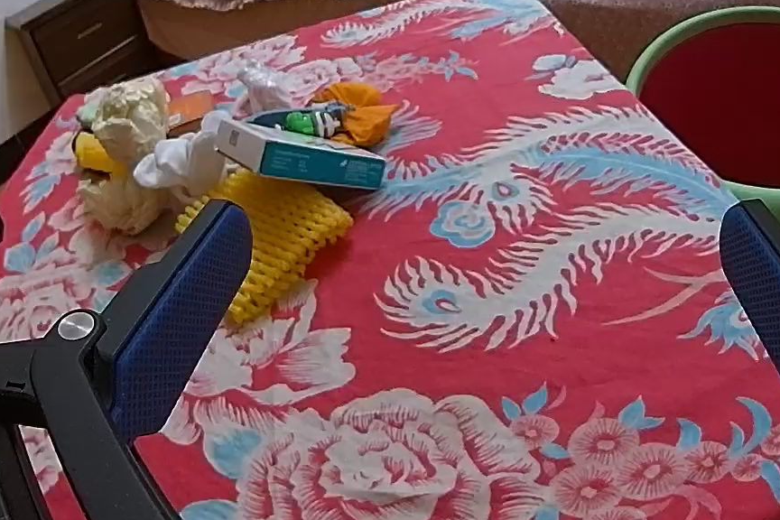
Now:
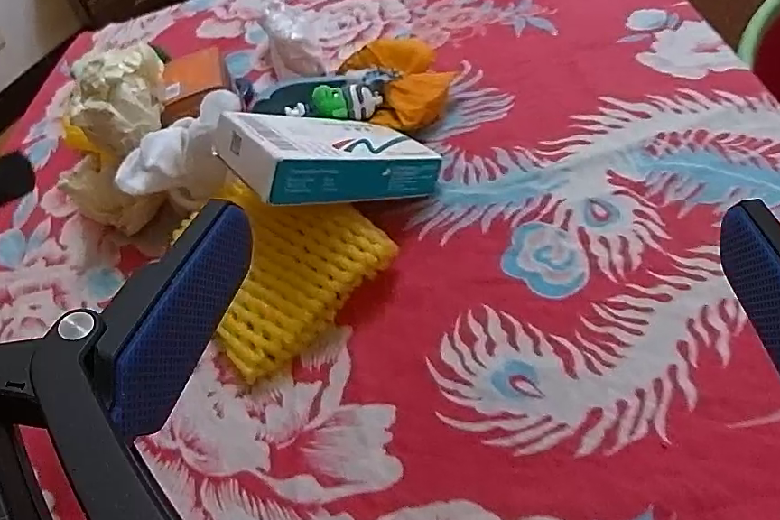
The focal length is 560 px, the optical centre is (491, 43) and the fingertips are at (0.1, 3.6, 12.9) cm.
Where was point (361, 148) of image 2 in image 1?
[325, 147]
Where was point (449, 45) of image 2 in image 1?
[392, 90]
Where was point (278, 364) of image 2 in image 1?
[260, 308]
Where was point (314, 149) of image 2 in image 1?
[291, 141]
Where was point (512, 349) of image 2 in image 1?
[437, 282]
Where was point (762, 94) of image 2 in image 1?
[635, 105]
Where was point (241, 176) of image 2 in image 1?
[237, 160]
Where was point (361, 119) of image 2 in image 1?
[324, 137]
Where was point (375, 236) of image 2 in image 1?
[335, 208]
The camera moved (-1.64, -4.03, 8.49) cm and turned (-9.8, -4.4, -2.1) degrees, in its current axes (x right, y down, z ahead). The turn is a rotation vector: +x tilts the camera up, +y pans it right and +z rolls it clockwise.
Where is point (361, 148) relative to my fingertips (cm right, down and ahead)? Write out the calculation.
Same point in image 1: (325, 147)
Lens distortion: small
Corrected for the turn = (325, 147) rotated by (9.8, 4.4, 2.1) degrees = (371, 44)
Disparity in y = 44 - 148 = -104 px
Pixels from centre = 44 - 43 = 1 px
Depth = (focal length * move down - pixels from centre * move ahead) / disparity = (560 * (-4.03) - 1 * 8.49) / (-104) = (-2256.8 - 8.49) / (-104) = -2265.29 / (-104) = 21.8 cm
Right of the camera: about -5.2 cm
Down from the camera: about 4.2 cm
Offset = (right, down, depth) - fingertips = (-5.2, 4.2, 21.8) - (0.1, 3.6, 12.9) = (-5.3, 0.6, 8.9) cm
If I closed now, would that point be between the fingertips? no
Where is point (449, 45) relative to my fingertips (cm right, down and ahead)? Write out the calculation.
Same point in image 1: (392, 90)
Lens distortion: small
Corrected for the turn = (392, 90) rotated by (9.8, 4.4, 2.1) degrees = (436, -9)
Disparity in y = -9 - 45 = -54 px
Pixels from centre = -9 - 43 = -52 px
Depth = (focal length * move down - pixels from centre * move ahead) / disparity = (560 * (-4.03) - (-52) * 8.49) / (-54) = (-2256.8 - (-441.48)) / (-54) = -1815.32 / (-54) = 33.6 cm
Right of the camera = (x - centre x) * depth / focal length = (449 - 491) * 33.6 / 560 = -2.5 cm
Down from the camera = (y - centre y) * depth / focal length = (45 - 43) * 33.6 / 560 = 0.1 cm
Offset = (right, down, depth) - fingertips = (-2.5, 0.1, 33.6) - (0.1, 3.6, 12.9) = (-2.6, -3.5, 20.7) cm
If I closed now, would that point be between the fingertips? no
